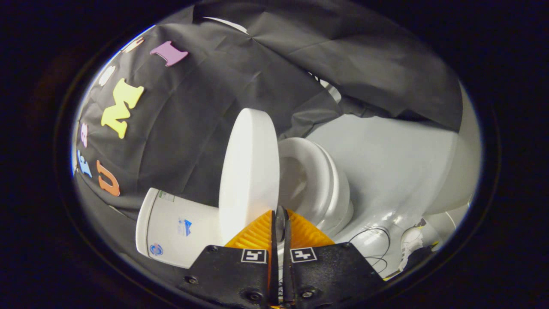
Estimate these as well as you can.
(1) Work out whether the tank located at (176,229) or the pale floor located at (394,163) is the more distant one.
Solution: the pale floor
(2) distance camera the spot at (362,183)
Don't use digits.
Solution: fifty-five centimetres
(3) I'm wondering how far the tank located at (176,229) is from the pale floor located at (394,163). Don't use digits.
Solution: ninety-two centimetres
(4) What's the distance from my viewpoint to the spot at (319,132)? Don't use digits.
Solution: one hundred centimetres
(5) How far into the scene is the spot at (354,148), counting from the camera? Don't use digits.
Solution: seventy centimetres
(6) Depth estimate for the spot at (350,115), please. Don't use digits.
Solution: eighty-five centimetres
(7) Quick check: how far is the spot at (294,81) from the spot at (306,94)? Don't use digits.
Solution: fifteen centimetres
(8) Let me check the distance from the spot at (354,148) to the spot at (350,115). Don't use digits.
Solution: thirty-four centimetres
